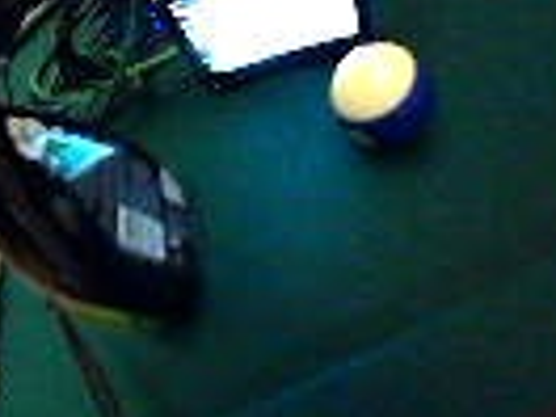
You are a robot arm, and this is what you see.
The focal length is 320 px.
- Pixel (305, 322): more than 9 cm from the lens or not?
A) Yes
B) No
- A)
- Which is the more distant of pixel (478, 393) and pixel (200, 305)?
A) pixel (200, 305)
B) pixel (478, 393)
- A)
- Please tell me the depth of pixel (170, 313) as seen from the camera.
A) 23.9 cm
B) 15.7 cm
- B)
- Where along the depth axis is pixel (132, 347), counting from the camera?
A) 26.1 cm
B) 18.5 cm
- B)
